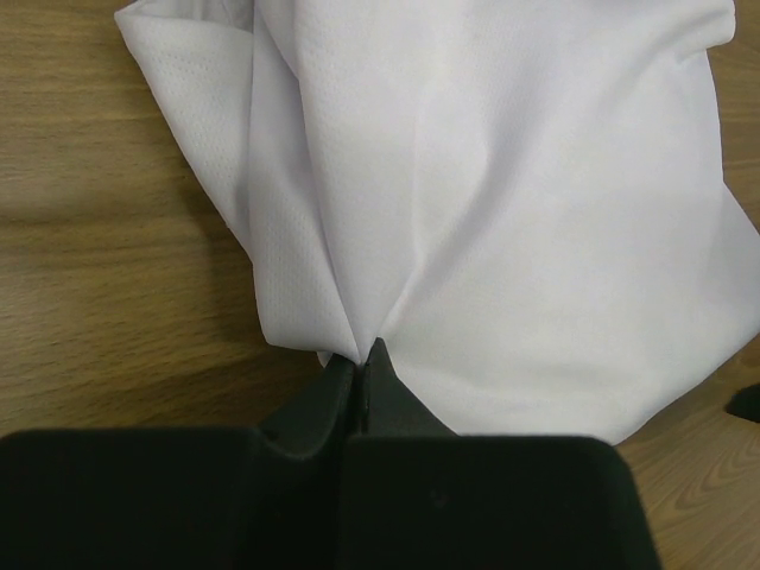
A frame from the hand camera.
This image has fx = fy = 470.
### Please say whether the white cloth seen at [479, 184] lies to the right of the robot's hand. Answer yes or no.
yes

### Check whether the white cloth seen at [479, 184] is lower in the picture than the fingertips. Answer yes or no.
No.

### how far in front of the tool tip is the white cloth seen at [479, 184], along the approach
About 1.8 in, forward only.

